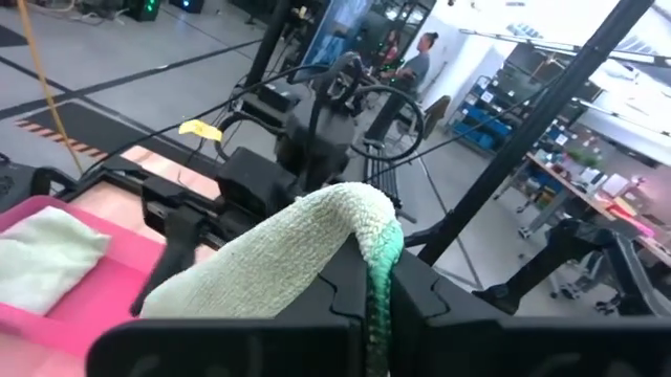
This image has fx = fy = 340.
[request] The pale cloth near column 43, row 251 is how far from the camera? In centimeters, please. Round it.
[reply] 49 cm
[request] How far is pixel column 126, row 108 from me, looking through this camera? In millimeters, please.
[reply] 2526 mm
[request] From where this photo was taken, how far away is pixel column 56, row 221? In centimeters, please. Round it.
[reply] 52 cm
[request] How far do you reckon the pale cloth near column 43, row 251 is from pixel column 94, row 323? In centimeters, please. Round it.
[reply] 13 cm
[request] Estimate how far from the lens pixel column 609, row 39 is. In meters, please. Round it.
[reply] 0.56 m
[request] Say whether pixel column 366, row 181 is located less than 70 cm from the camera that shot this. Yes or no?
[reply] no
